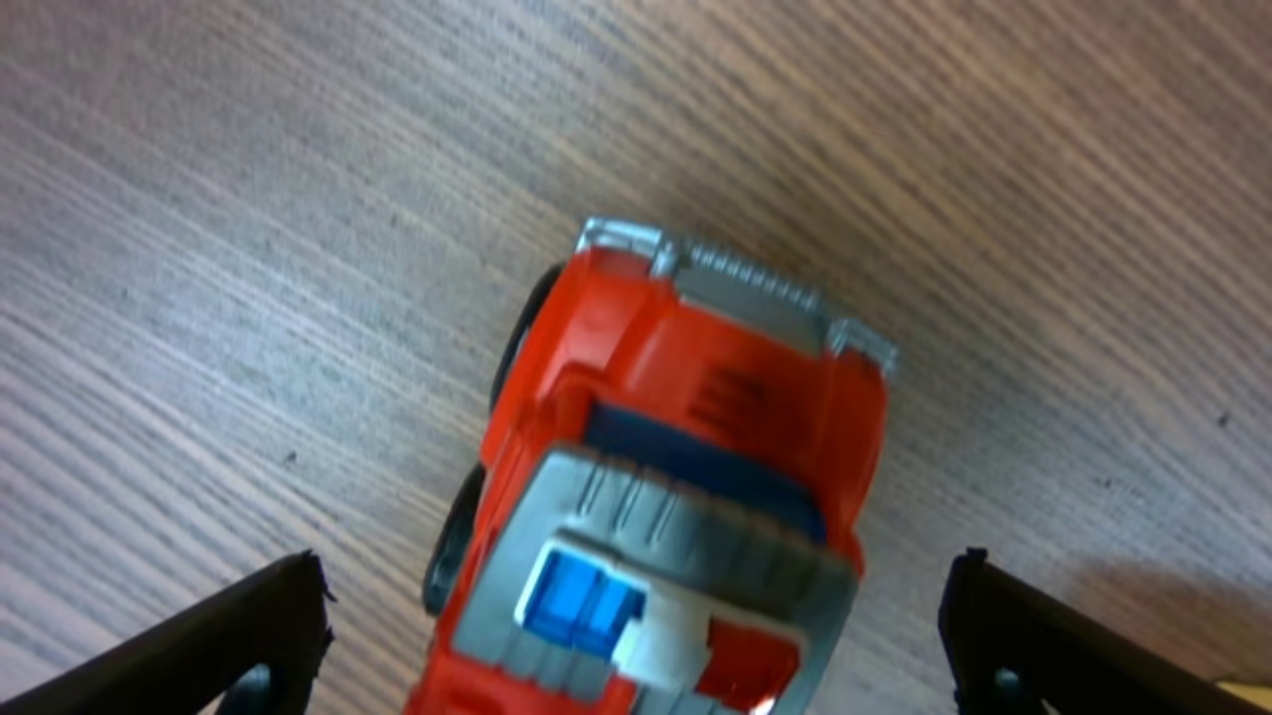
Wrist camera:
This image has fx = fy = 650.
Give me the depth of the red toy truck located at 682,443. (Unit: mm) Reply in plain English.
Close to 79 mm.
